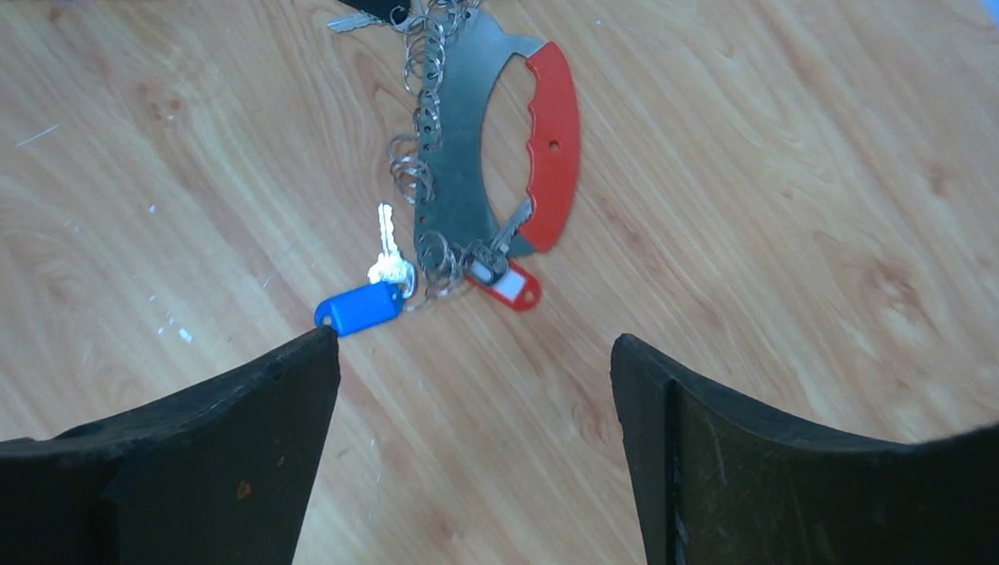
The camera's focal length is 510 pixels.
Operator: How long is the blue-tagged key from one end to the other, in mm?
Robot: 49
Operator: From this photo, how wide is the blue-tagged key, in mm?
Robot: 22
